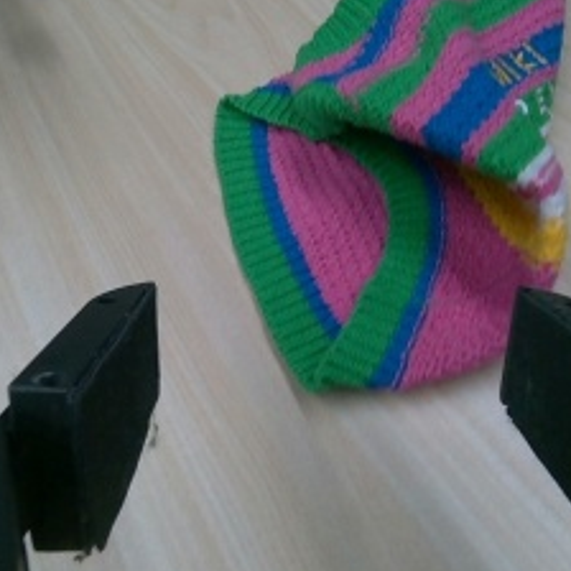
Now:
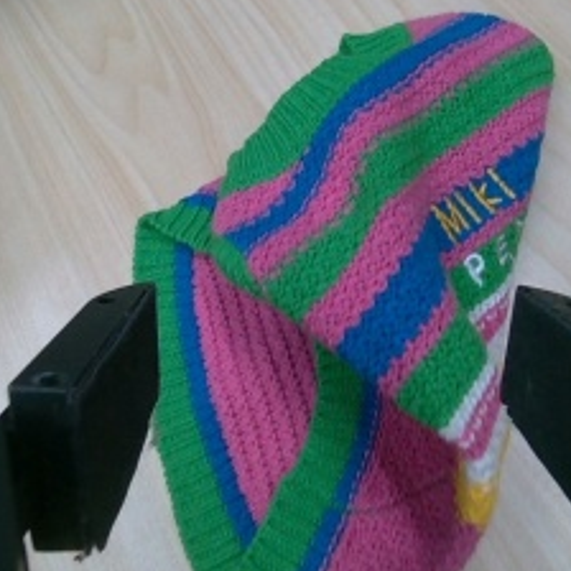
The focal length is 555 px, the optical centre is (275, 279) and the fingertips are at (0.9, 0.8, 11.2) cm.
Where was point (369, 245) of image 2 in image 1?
[441, 64]
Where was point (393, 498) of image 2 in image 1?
[466, 293]
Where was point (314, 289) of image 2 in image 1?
[398, 96]
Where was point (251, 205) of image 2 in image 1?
[326, 69]
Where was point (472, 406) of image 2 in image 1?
[541, 164]
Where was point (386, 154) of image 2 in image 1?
[445, 9]
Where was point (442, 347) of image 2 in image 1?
[510, 126]
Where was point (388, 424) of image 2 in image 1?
[455, 242]
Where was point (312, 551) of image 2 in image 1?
[395, 342]
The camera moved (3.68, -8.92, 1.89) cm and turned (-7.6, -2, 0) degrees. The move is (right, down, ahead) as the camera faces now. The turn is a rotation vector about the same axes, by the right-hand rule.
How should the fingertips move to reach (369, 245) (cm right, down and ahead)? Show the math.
Same point in image 1: (441, 64)
Lens distortion: small
Without the rotation = (441, 64) rotated by (7.6, 2, 0) degrees = (474, -29)
Shift in y = -29 - 245 = -274 px
Pixels from centre = -29 - 279 = -308 px
Depth = (focal length × move down - pixels from centre × move ahead) / shift = (555 × (-8.92) - (-308) × 1.89) / (-274) = (-4950.6 - (-582.12)) / (-274) = -4368.48 / (-274) = 15.9 cm
Right of the camera = (x - centre x) × depth / focal length = (369 - 275) × 15.9 / 555 = 2.7 cm
Down from the camera = (y - centre y) × depth / focal length = (245 - 279) × 15.9 / 555 = -1.0 cm
From the fingertips = (right, down, depth) - fingertips = (2.7, -1.0, 15.9) - (0.9, 0.8, 11.2) = (1.8, -1.8, 4.7) cm
Would closing now pinch that exact spot? no
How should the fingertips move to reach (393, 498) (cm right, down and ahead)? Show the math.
Same point in image 1: (466, 293)
Lens distortion: small
Without the rotation = (466, 293) rotated by (7.6, 2, 0) degrees = (489, 219)
Shift in y = 219 - 498 = -279 px
Pixels from centre = 219 - 279 = -60 px
Depth = (focal length × move down - pixels from centre × move ahead) / shift = (555 × (-8.92) - (-60) × 1.89) / (-279) = (-4950.6 - (-113.4)) / (-279) = -4837.2 / (-279) = 17.3 cm
Right of the camera = (x - centre x) × depth / focal length = (393 - 275) × 17.3 / 555 = 3.7 cm
Down from the camera = (y - centre y) × depth / focal length = (498 - 279) × 17.3 / 555 = 6.8 cm
From the fingertips = (right, down, depth) - fingertips = (3.7, 6.8, 17.3) - (0.9, 0.8, 11.2) = (2.8, 6.0, 6.1) cm
Would closing now pinch that exact spot? no
